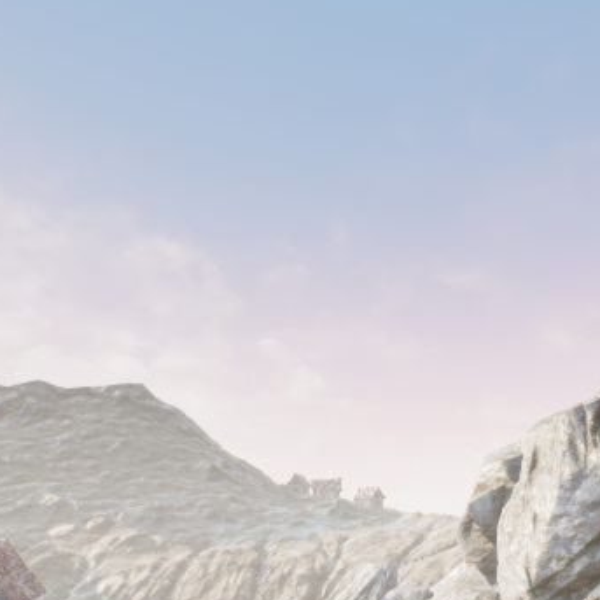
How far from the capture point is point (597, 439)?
27.9 m

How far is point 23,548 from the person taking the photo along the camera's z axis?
67.4 meters

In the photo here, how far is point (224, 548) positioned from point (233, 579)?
8678 millimetres

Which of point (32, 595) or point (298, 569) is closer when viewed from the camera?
point (32, 595)

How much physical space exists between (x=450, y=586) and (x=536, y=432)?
13.7m

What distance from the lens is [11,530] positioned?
7202 centimetres

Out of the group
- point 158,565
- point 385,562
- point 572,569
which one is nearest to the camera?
point 572,569

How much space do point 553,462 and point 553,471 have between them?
0.60 m

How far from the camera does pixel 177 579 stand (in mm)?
62289

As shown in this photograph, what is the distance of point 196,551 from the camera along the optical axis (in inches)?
2792

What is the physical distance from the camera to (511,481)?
3473cm

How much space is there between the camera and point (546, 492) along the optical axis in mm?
28575

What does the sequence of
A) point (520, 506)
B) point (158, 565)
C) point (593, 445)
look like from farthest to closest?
point (158, 565) → point (520, 506) → point (593, 445)

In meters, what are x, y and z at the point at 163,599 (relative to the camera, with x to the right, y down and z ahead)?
(-14.75, 32.58, 57.16)

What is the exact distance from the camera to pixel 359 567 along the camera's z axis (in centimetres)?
5991

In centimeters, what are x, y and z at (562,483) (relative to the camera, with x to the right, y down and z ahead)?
(1403, 988, 2742)

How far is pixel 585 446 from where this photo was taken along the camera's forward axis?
28.0 meters

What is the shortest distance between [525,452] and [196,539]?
54.8 metres

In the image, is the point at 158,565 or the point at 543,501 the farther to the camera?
the point at 158,565

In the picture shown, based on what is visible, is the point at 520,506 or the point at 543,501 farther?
the point at 520,506

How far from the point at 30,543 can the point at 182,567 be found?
20010 millimetres

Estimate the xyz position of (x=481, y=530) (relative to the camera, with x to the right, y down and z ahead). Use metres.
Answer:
(12.53, 16.02, 35.33)

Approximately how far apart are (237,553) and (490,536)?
135ft
